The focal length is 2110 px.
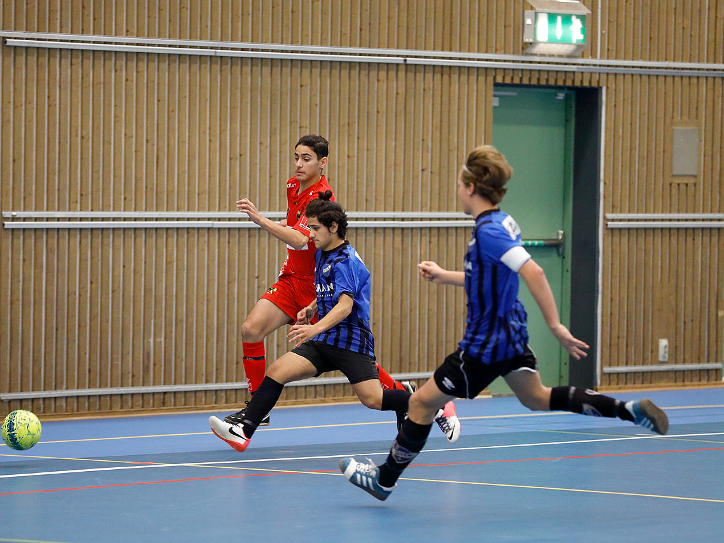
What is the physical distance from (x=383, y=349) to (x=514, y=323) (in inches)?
428

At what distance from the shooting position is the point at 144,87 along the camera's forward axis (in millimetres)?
19502

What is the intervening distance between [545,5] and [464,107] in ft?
4.80

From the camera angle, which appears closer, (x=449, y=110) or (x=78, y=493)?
(x=78, y=493)

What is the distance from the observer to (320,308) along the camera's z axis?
14.1 metres

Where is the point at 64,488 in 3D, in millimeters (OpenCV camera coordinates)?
(-1761, 1286, 12495)

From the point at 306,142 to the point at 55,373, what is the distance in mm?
4942

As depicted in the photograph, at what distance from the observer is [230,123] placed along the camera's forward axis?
66.1 feet

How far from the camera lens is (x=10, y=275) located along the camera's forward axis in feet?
61.4

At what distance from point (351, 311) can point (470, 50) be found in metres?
8.46

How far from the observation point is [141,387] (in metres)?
19.7

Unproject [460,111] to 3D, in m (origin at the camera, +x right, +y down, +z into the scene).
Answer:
(1.02, -1.66, 21.94)

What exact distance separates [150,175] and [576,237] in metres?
5.88

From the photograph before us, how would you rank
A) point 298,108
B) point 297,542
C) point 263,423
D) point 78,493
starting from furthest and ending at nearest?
point 298,108 > point 263,423 > point 78,493 > point 297,542

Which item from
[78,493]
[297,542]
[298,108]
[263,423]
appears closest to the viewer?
[297,542]

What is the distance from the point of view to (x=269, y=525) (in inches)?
416

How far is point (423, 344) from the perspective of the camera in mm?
21849

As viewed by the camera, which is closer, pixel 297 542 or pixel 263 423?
pixel 297 542

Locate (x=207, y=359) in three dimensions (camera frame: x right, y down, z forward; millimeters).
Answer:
(-1475, 841, 20219)

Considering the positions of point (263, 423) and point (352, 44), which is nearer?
point (263, 423)

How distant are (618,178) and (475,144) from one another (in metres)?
1.95

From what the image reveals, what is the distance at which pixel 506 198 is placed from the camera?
2333 cm

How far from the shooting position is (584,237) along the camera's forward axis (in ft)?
76.6
